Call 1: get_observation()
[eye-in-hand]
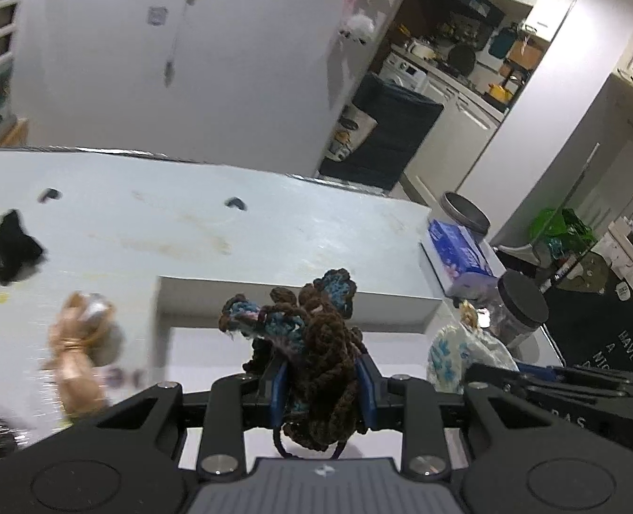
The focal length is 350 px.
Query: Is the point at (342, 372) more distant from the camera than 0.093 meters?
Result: Yes.
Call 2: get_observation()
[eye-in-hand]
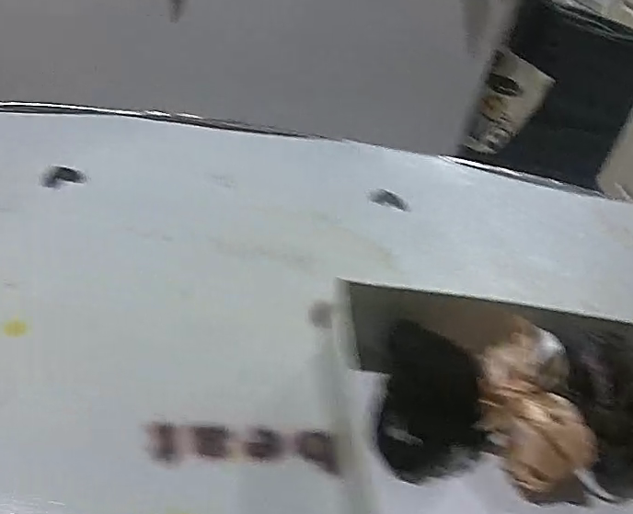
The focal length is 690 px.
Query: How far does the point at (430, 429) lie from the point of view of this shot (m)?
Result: Approx. 0.33 meters.
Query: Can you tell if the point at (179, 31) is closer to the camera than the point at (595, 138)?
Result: Yes.
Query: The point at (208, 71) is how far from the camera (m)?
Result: Approx. 1.18 meters.
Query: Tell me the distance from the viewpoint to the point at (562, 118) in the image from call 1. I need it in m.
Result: Approx. 1.32 meters.
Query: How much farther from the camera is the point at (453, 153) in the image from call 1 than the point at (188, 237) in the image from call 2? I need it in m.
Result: 1.62 meters.
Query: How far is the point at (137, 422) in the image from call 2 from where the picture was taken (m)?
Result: Approx. 0.32 meters.
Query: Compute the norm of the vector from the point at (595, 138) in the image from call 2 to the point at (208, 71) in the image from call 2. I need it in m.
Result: Approx. 0.86 meters.
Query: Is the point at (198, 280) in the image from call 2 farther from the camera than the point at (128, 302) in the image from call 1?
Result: Yes.
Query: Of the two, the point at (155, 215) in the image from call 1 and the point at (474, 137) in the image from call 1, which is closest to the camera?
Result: The point at (155, 215) in the image from call 1.
